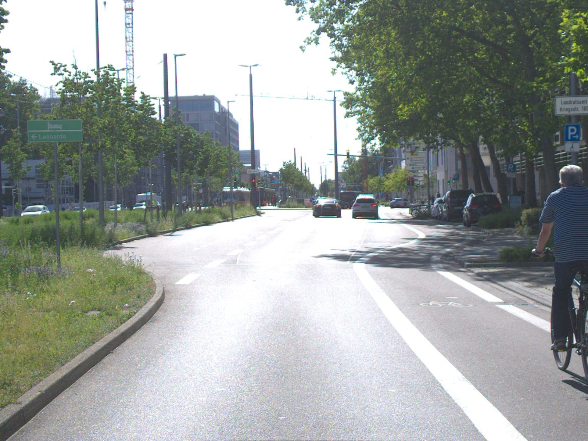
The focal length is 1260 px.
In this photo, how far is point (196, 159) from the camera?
2676 inches

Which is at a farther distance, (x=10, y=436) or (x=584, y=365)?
(x=584, y=365)

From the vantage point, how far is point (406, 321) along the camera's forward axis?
53.1 feet

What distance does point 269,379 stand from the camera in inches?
427

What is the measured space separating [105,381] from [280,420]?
254cm

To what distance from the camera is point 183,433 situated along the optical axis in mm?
8292

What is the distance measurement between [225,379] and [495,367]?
2544mm

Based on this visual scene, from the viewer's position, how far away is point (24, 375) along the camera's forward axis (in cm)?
1014

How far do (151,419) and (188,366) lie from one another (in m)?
2.90

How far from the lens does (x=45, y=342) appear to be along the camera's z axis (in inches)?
479

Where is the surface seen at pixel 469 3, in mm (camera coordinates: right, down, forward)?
(6684, -8190, 47848)

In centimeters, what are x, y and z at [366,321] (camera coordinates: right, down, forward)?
(92, 128, 1603)

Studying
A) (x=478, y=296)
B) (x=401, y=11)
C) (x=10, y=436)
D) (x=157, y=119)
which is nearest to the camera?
(x=10, y=436)

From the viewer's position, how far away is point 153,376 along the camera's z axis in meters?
11.2

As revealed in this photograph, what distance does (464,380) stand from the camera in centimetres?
1066

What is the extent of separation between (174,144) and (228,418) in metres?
60.1

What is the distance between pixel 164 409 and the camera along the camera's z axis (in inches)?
366

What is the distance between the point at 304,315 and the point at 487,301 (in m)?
3.77

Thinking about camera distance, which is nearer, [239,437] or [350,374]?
[239,437]

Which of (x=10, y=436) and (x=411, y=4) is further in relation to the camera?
(x=411, y=4)

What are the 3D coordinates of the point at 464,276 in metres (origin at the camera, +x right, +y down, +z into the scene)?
(3.39, 1.12, 25.08)

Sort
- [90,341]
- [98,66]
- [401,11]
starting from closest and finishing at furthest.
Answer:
[90,341]
[98,66]
[401,11]

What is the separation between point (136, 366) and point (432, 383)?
109 inches
